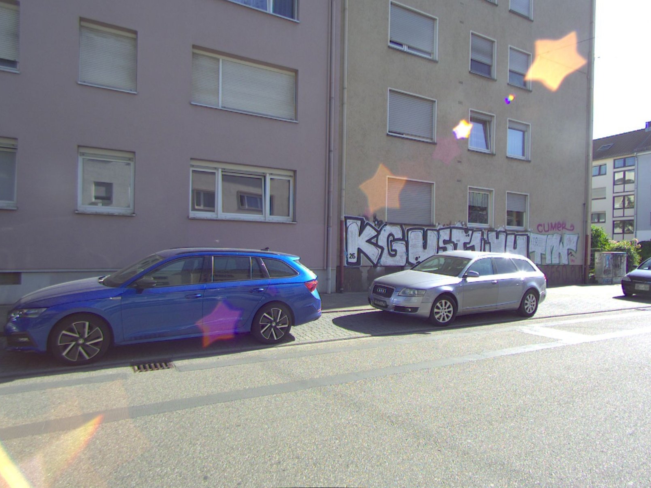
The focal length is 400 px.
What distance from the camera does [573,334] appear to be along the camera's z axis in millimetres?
7312

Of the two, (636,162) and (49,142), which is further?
(636,162)

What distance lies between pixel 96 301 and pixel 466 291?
690cm

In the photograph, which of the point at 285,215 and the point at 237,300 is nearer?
the point at 237,300

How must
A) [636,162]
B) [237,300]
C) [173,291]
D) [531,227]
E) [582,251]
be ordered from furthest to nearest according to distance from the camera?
1. [636,162]
2. [582,251]
3. [531,227]
4. [237,300]
5. [173,291]

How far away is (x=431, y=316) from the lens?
8290mm

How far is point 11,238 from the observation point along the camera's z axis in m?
8.30

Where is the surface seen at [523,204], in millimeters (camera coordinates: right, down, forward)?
(8105, -1555, 16488)

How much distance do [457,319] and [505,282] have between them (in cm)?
160

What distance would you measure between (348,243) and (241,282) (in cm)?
646

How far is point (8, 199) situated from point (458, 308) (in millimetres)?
9848

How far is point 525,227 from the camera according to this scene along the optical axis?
649 inches

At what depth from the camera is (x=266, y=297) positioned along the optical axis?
632 centimetres

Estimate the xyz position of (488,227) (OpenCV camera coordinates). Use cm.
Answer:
(624, -61, 1544)

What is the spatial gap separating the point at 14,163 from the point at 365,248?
9053 millimetres

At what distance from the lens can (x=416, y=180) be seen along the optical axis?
13.8 metres

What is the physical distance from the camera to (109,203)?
933cm

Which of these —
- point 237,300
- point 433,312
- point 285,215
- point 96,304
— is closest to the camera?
point 96,304

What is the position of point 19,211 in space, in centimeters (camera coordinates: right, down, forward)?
(-642, -66, 835)

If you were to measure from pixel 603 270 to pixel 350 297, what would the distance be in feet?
48.0

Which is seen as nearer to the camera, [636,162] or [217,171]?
[217,171]

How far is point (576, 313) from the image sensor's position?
987 cm

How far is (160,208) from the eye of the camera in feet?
31.7
